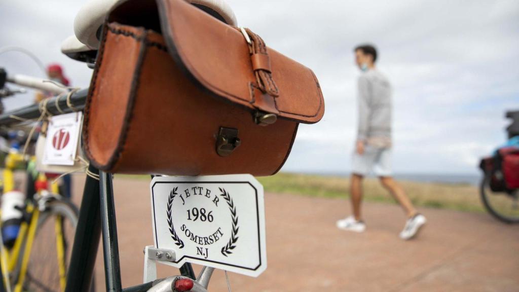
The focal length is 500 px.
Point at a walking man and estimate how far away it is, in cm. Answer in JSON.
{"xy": [375, 144], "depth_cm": 406.7}
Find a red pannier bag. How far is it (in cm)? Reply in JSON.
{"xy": [493, 173], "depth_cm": 426.2}
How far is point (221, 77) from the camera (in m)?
1.61
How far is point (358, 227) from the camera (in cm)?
412.3
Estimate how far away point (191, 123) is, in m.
1.63
